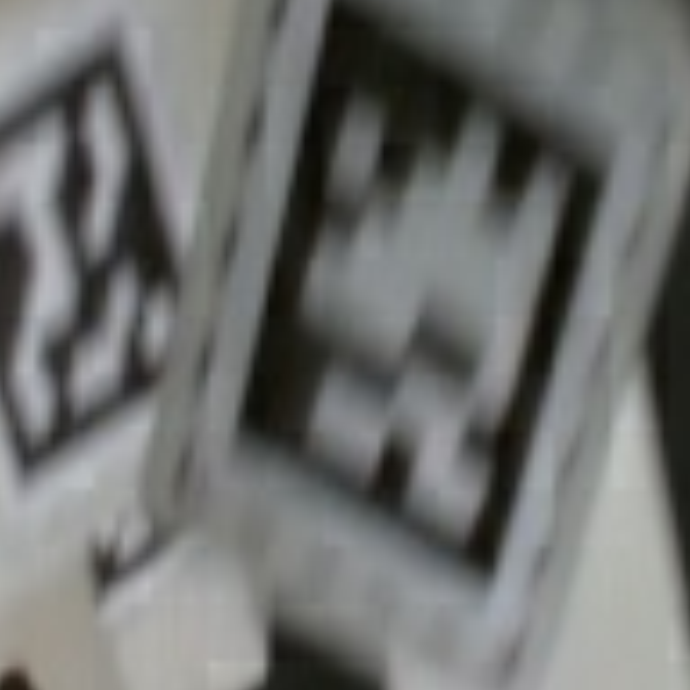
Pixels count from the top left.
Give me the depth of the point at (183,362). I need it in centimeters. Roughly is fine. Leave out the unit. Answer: 8
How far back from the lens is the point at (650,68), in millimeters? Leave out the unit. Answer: 75
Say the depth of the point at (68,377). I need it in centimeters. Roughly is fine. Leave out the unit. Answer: 12
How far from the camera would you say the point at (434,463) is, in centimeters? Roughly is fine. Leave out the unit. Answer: 8
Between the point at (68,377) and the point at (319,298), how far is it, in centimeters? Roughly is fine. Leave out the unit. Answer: 5
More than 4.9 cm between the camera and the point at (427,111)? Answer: Yes.
